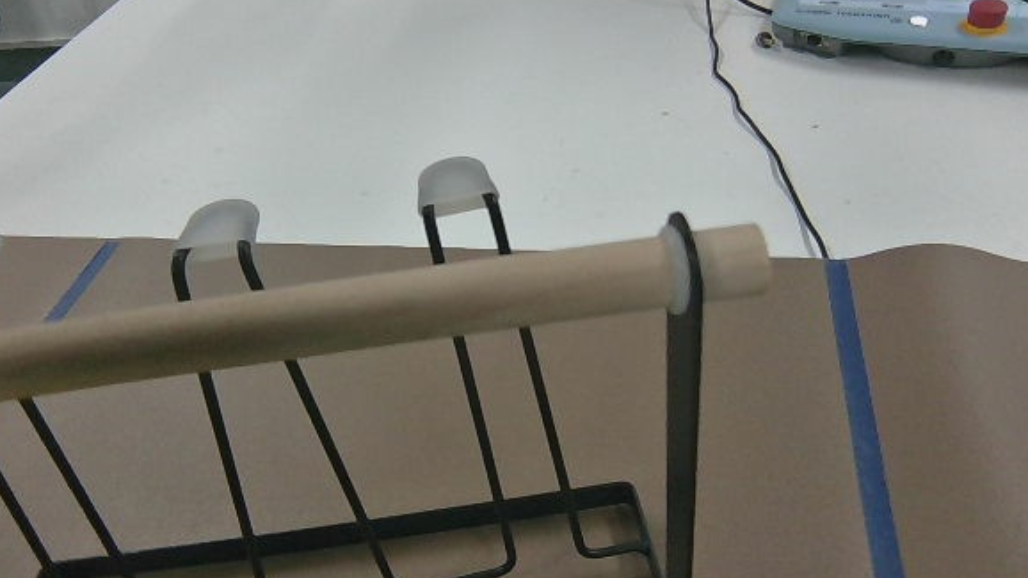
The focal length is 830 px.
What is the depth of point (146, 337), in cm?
15.4
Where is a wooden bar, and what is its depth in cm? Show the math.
Position in the image: (333, 322)
Endpoints: (295, 287), (305, 357)
Apparent size = √((305 - 295)² + (357 - 287)²) = 71 px
Real size ≈ 1.3 cm
Distance from the camera = focal length · real size / apparent size = 830 · 1.3 / 71 = 15.2 cm
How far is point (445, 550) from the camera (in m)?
0.31
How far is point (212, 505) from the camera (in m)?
0.34
